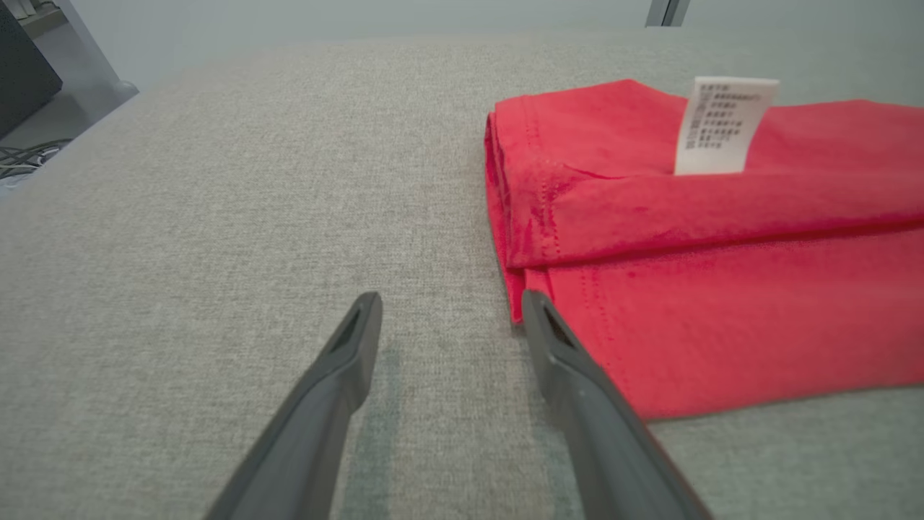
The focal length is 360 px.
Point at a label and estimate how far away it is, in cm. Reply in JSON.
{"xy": [722, 126], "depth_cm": 11.6}
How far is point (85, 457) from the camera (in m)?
0.10
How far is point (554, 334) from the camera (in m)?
0.09
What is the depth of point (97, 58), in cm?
60.6
